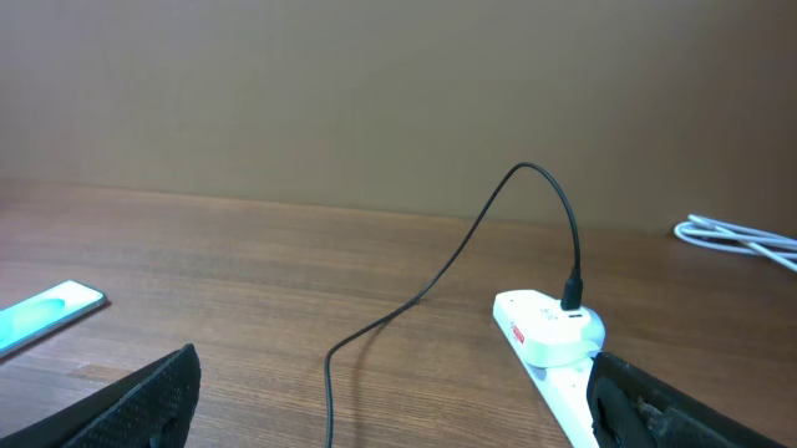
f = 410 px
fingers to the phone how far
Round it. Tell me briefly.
About 45 cm from the phone.
